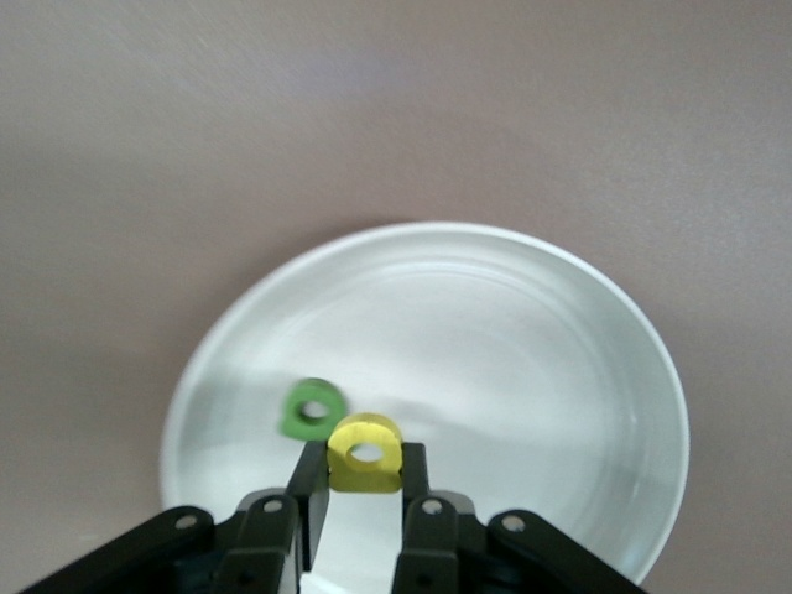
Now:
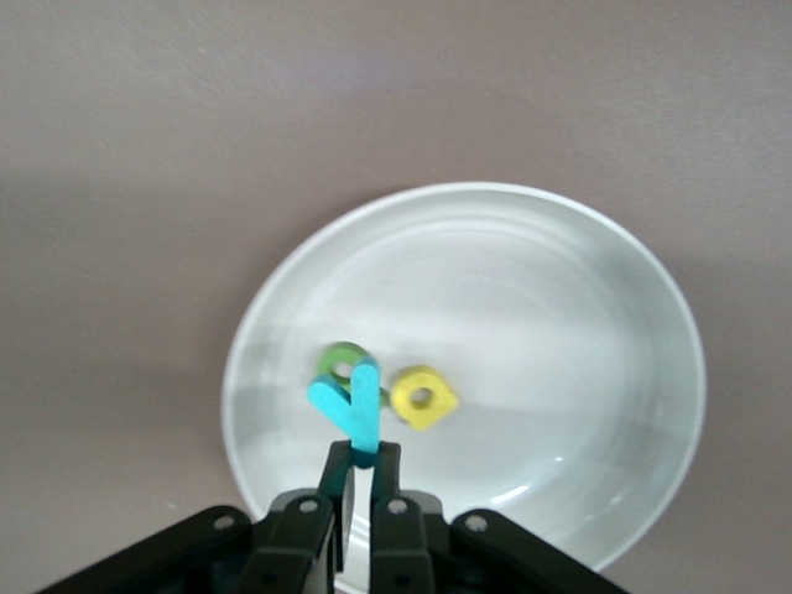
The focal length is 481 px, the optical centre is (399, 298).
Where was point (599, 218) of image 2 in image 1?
[603, 280]
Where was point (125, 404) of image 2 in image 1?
[52, 416]
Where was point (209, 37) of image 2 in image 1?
[212, 28]
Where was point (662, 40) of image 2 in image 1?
[681, 108]
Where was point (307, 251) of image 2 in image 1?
[288, 274]
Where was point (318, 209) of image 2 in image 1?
[305, 229]
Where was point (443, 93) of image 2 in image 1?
[455, 127]
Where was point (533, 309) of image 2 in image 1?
[520, 366]
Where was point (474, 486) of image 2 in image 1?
hidden
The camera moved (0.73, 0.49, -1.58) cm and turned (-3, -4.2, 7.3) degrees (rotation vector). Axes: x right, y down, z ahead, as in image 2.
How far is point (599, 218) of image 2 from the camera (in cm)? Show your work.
In image 1: (603, 280)
Lens distortion: small
With the camera's turn undone = (603, 280) rotated by (3, 4.2, -7.3) degrees = (641, 225)
Shift in x = 641 - 599 = 42 px
Pixels from centre = 641 - 399 = 242 px
Depth = (focal length * move right - pixels from centre * move ahead) / shift = (481 * 0.73 - 242 * (-1.58)) / 42 = (351.13 - (-382.36)) / 42 = 733.49 / 42 = 17.5 cm
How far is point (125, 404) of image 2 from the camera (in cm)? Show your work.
In image 1: (52, 416)
Lens distortion: small
With the camera's turn undone = (52, 416) rotated by (3, 4.2, -7.3) degrees = (122, 423)
Shift in y = 423 - 404 = 19 px
Pixels from centre = 423 - 298 = 125 px
Depth = (focal length * move down - pixels from centre * move ahead) / shift = (481 * 0.49 - 125 * (-1.58)) / 19 = (235.69 - (-197.5)) / 19 = 433.19 / 19 = 22.8 cm
